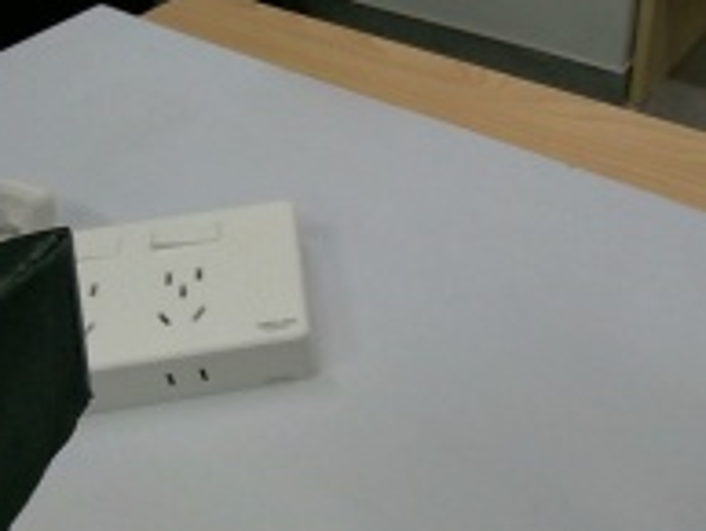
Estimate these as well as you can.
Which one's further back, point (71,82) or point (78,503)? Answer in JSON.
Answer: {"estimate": "point (71,82)"}
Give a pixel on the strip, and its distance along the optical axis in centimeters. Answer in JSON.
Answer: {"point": [184, 298], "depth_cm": 32.4}
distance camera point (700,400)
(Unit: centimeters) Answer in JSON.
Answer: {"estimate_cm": 29.2}
